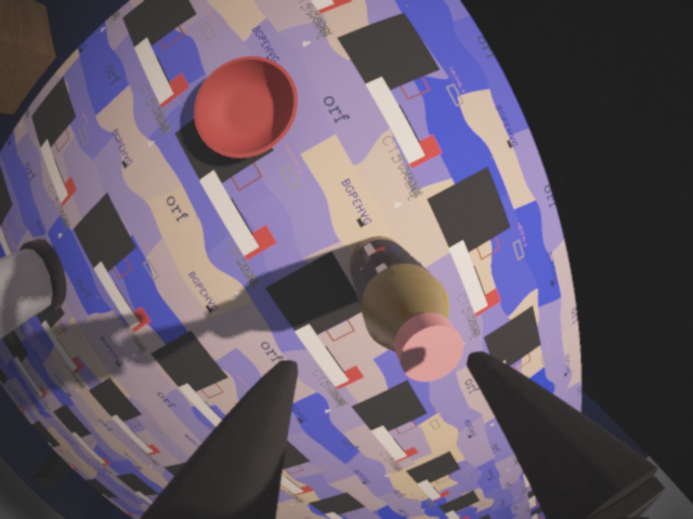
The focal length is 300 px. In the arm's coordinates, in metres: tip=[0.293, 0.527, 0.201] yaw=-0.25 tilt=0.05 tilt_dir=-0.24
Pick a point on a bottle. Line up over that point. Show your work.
Bottle: pixel (405, 308)
Going straight down, the gripper lands at: (350, 256)
Error right in the picture ≈ 0.016 m
Error up in the picture ≈ 0.005 m, after correcting for the viewing angle (in raw pixels, the point is below the landing spot)
Picture right, in the arm's axes = (cos(yaw), sin(yaw)) = (cos(-0.25), sin(-0.25)) = (0.969, -0.247)
Picture up, in the arm's axes = (-sin(yaw), cos(yaw)) = (0.247, 0.969)
Move = error right × picture right + error up × picture up = 0.016 × (0.969, -0.247) + 0.005 × (0.247, 0.969) = (0.017, 0.001) m
Target = tip + move = (0.293, 0.527) + (0.017, 0.001) = (0.310, 0.528) m
Length of the move = √(0.017² + 0.001²) = 0.017 m
Lined up to begin with (within 0.02 m)? 0.017 < 0.02, so yes
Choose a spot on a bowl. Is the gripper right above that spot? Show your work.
Bowl: pixel (246, 106)
Going straight down, the gripper lands at: (350, 256)
Error right in the picture ≈ -0.085 m
Error up in the picture ≈ 0.130 m
Picture right, in the arm's axes = (cos(yaw), sin(yaw)) = (cos(-0.25), sin(-0.25)) = (0.969, -0.247)
Picture up, in the arm's axes = (-sin(yaw), cos(yaw)) = (0.247, 0.969)
Move = error right × picture right + error up × picture up = -0.085 × (0.969, -0.247) + 0.130 × (0.247, 0.969) = (-0.050, 0.147) m
Target = tip + move = (0.293, 0.527) + (-0.050, 0.147) = (0.243, 0.674) m
Length of the move = √((-0.050)² + 0.147²) = 0.155 m
Lined up (within 0.02 m)? 0.155 ≥ 0.02, so no
